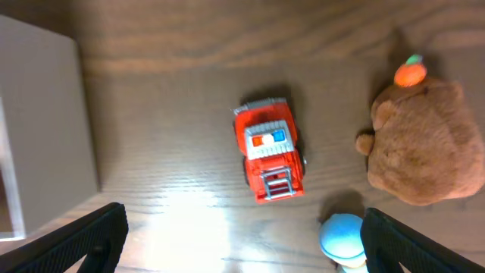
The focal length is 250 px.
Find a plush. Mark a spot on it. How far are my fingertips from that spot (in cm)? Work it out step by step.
Where the fingertips would meet: pixel (239, 225), depth ≈ 9.5 cm
Plush: pixel (423, 149), depth ≈ 19.7 cm
Forward = object depth - fingertip depth = 19.7 - 9.5 = 10.2 cm
Right of the fingertips ≈ 14.8 cm
Down from the fingertips ≈ -2.4 cm
Total distance = √(forward² + right² + down²) = √(10.2² + 14.8² + (-2.4)²) = 18.1 cm
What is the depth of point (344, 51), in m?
0.257
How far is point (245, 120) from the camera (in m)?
0.236
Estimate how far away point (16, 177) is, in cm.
19.3
